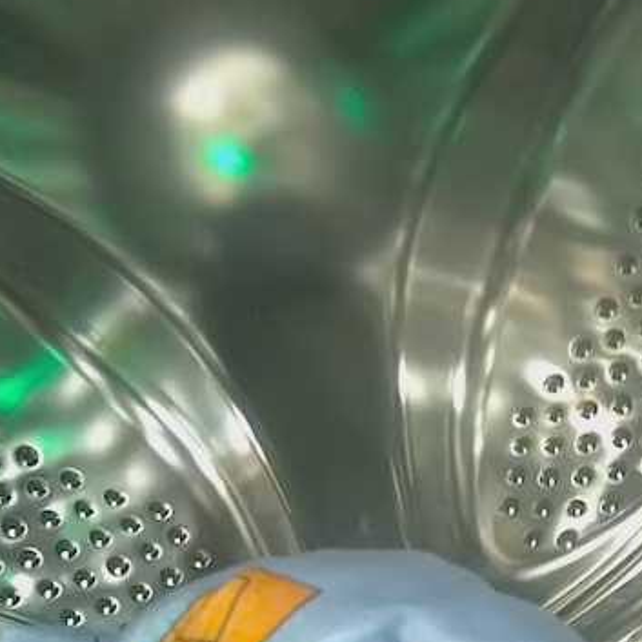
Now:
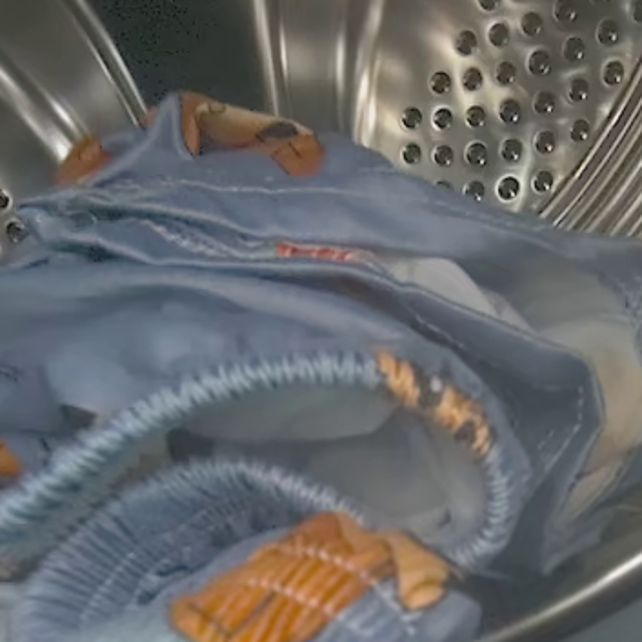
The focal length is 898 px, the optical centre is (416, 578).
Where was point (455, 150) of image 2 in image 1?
[528, 441]
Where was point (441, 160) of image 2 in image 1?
[513, 450]
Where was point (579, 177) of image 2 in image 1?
out of view
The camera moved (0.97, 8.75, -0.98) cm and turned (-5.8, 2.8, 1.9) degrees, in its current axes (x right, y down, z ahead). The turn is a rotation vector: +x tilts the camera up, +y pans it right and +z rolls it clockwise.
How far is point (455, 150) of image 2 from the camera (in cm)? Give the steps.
Same point in image 1: (528, 441)
Lens distortion: small
Corrected for the turn = (528, 441) rotated by (5.8, -2.8, -1.9) degrees = (479, 344)
Parallax in y = 344 − 150 = 194 px
Pixels from centre = 344 − 578 = -234 px
Depth = (focal length × move down − pixels from centre × move ahead) / parallax = (898 × 8.75 − (-234) × (-0.98)) / 194 = (7857.5 − 229.32) / 194 = 7628.18 / 194 = 39.3 cm
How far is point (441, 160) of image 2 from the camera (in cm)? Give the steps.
Same point in image 1: (513, 450)
Lens distortion: small
Corrected for the turn = (513, 450) rotated by (5.8, -2.8, -1.9) degrees = (464, 354)
Parallax in y = 354 − 160 = 194 px
Pixels from centre = 354 − 578 = -224 px
Depth = (focal length × move down − pixels from centre × move ahead) / parallax = (898 × 8.75 − (-224) × (-0.98)) / 194 = (7857.5 − 219.52) / 194 = 7637.98 / 194 = 39.4 cm
